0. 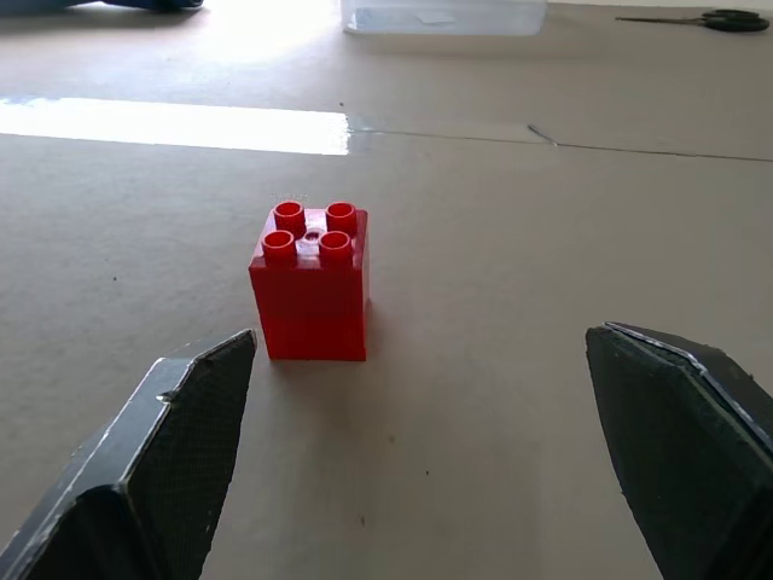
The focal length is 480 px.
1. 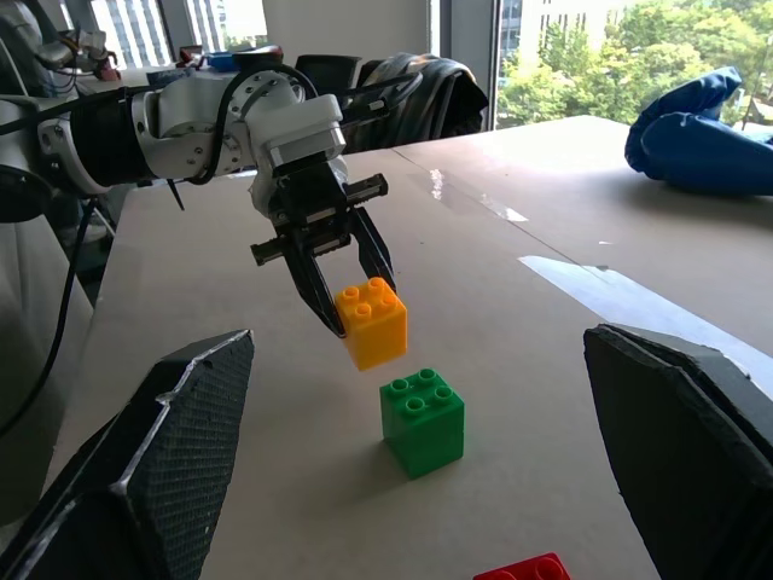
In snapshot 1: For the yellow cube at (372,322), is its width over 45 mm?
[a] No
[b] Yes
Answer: [a] No
